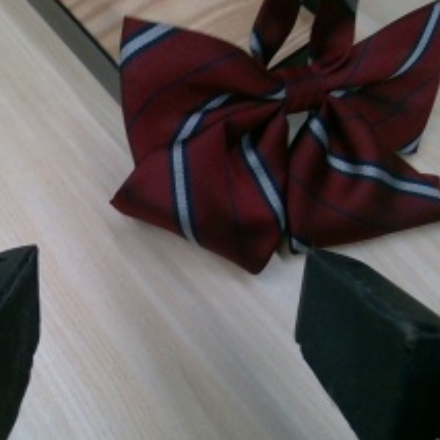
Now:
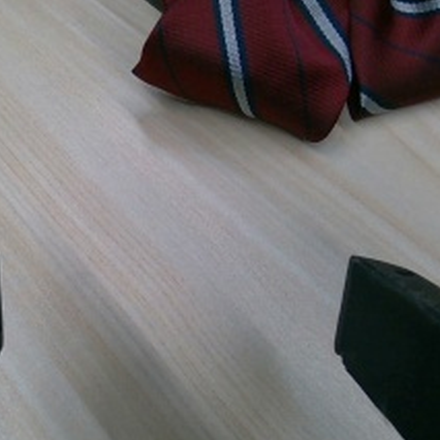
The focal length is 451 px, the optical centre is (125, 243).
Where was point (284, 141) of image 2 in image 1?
[229, 265]
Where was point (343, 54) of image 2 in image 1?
[278, 209]
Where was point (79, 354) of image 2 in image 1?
[47, 428]
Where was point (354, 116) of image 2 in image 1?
[290, 250]
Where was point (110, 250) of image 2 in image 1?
[80, 347]
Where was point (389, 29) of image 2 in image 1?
[321, 187]
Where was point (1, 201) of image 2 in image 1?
hidden
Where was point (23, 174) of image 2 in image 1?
hidden
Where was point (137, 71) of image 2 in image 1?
[114, 202]
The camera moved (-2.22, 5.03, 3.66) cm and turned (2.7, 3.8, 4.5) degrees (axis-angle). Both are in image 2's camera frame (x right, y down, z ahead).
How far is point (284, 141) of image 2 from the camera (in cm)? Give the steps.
Same point in image 1: (229, 265)
Lens distortion: small
With the camera's turn undone = (229, 265) rotated by (-2.7, -3.8, -4.5) degrees = (200, 279)
Parallax in y = 279 − 141 = 138 px
Pixels from centre = 279 − 243 = 36 px
Depth = (focal length × move down − pixels from centre × move ahead) / parallax = (451 × 5.03 − 36 × 3.66) / 138 = (2268.53 − 131.76) / 138 = 2136.77 / 138 = 15.5 cm
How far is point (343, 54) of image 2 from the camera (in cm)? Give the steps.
Same point in image 1: (278, 209)
Lens distortion: small
With the camera's turn undone = (278, 209) rotated by (-2.7, -3.8, -4.5) degrees = (243, 220)
Parallax in y = 220 − 54 = 166 px
Pixels from centre = 220 − 243 = -23 px
Depth = (focal length × move down − pixels from centre × move ahead) / parallax = (451 × 5.03 − (-23) × 3.66) / 166 = (2268.53 − (-84.18)) / 166 = 2352.71 / 166 = 14.2 cm
